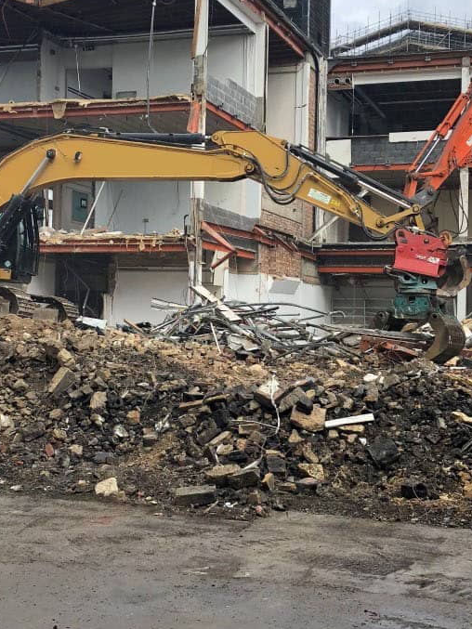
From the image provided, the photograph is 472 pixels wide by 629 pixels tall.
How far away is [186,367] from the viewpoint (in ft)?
43.0

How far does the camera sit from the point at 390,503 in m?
8.48

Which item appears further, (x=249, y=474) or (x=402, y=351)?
(x=402, y=351)

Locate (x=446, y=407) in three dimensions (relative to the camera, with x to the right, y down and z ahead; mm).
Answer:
(2119, 936, 10125)

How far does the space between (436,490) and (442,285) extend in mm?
6845

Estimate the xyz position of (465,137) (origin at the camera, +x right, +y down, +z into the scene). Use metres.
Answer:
(4.18, -3.23, 18.23)

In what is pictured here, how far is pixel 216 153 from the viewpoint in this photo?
15.8m

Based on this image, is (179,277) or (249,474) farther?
(179,277)

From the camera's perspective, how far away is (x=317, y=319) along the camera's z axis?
31.5 metres

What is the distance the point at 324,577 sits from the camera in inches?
249

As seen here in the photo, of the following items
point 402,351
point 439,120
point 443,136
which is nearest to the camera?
point 402,351

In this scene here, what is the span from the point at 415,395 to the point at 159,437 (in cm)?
270

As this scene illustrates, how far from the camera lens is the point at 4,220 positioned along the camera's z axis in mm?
16761

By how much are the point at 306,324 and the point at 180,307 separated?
284 cm

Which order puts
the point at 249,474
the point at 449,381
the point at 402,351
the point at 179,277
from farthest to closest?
the point at 179,277 > the point at 402,351 > the point at 449,381 > the point at 249,474

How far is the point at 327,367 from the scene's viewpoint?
45.2ft

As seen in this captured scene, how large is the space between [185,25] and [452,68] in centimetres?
1095

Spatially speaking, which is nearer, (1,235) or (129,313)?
(1,235)

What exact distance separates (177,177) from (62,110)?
36.8ft

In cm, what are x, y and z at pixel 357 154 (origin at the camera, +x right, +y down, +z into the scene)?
(432, -573, 3557)

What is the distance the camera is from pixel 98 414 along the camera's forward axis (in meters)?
10.4

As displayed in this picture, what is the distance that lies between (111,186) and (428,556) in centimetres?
2337

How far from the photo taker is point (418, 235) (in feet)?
49.6
